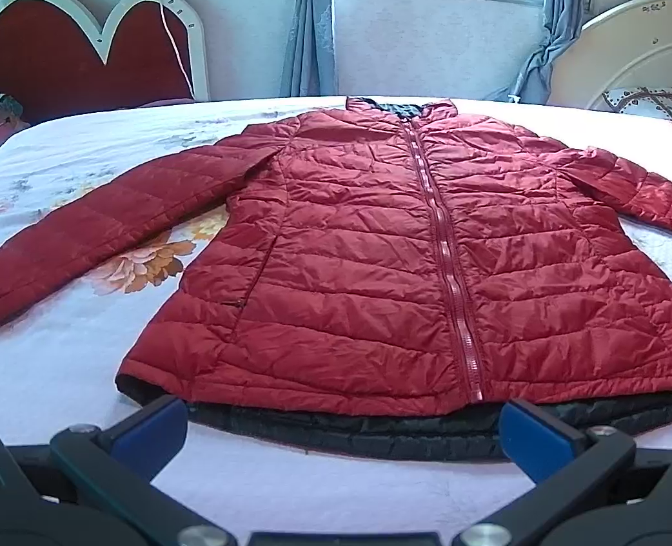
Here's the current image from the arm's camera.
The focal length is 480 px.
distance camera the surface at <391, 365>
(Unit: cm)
29 cm
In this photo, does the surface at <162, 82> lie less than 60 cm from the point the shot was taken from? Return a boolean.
False
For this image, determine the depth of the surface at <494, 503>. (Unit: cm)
22 cm
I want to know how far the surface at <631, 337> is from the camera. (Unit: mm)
299 mm
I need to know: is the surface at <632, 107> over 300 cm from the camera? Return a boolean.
False
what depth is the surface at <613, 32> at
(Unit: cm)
144 cm
